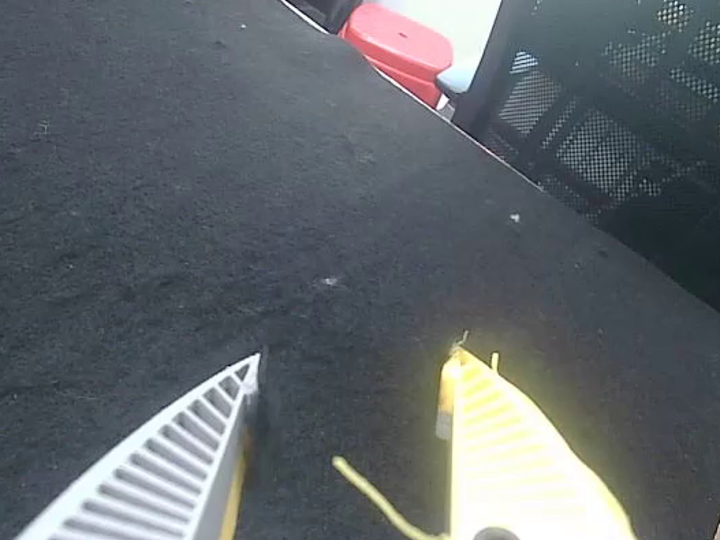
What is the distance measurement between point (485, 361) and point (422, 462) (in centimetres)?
6.8

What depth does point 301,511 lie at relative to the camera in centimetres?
21.4

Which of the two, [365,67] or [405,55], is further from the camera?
[405,55]

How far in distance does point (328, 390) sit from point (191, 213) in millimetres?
106

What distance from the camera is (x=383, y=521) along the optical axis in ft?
0.735

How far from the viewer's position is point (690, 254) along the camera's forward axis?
0.566 metres

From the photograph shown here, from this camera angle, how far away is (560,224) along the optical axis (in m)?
0.405

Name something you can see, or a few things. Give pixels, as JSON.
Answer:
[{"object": "black mesh panel", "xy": [645, 86]}]

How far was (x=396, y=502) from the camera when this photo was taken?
231 mm

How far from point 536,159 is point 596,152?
0.173 feet

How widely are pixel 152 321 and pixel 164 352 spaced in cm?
1.4

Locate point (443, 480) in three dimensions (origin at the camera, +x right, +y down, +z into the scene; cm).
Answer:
(3.2, 8.2, 24.6)

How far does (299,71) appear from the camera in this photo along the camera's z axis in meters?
0.410

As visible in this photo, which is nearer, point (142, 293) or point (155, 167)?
point (142, 293)

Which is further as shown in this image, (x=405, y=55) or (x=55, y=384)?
(x=405, y=55)

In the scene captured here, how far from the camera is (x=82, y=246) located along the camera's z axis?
25.0cm

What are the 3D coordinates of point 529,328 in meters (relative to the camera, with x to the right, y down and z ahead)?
(0.087, 0.030, 0.326)

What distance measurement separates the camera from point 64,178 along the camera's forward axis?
271 millimetres
